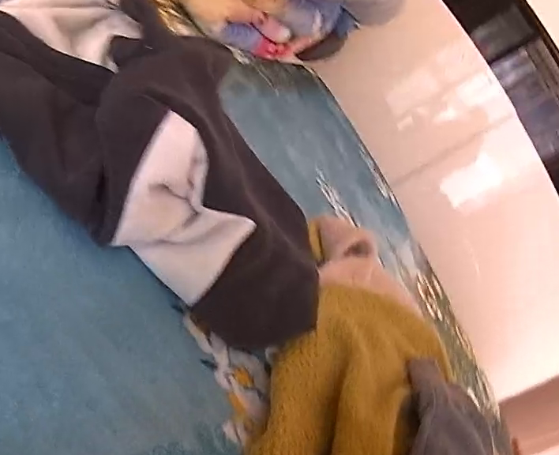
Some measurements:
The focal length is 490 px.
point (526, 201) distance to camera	164 centimeters
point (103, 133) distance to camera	32 centimeters
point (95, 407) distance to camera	26 centimeters
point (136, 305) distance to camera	35 centimeters
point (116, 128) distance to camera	32 centimeters
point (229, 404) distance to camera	37 centimeters
